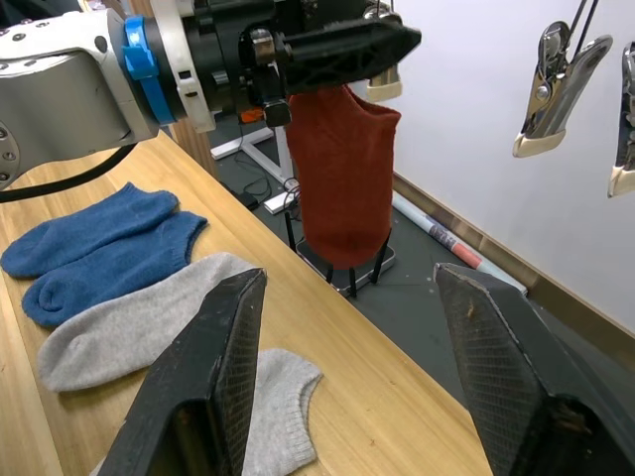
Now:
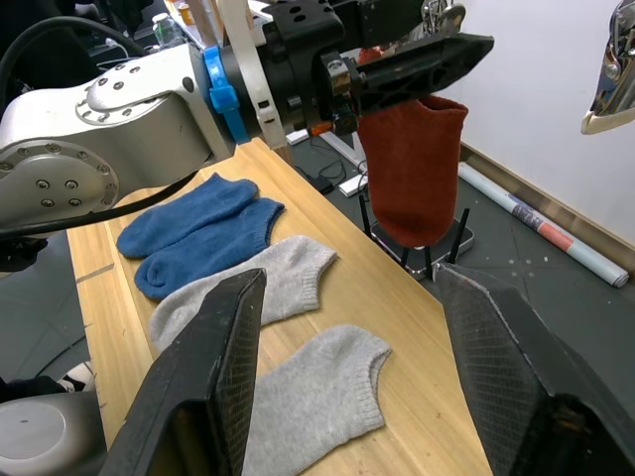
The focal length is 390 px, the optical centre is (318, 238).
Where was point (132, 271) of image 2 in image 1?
[19, 293]
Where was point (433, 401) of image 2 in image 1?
[366, 427]
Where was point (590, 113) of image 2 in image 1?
[521, 135]
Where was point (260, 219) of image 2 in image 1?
[180, 234]
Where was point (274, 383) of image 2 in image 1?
hidden
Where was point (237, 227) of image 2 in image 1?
[153, 243]
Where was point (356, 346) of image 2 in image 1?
[285, 372]
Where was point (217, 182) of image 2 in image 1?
[131, 193]
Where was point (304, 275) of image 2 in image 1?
hidden
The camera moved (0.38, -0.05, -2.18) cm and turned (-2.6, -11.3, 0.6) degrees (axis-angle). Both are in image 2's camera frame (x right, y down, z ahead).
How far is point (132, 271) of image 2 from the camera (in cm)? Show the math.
In image 1: (19, 293)
Lens distortion: small
Without the rotation = (19, 293) rotated by (2.6, 11.3, -0.6) degrees = (128, 272)
Shift in x = 128 - 132 = -4 px, too small to triangulate
Estimated depth ≈ 48.0 cm
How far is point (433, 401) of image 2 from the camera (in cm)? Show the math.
In image 1: (366, 427)
Lens distortion: small
Without the rotation = (366, 427) rotated by (2.6, 11.3, -0.6) degrees = (447, 413)
Shift in x = 447 - 433 = 14 px
Pixels from centre = 447 - 318 = 129 px
Depth = (focal length * move right - pixels from centre * move ahead) / shift = (390 * 0.38 - 129 * (-2.18)) / 14 = (148.2 - (-281.22)) / 14 = 429.42 / 14 = 30.7 cm
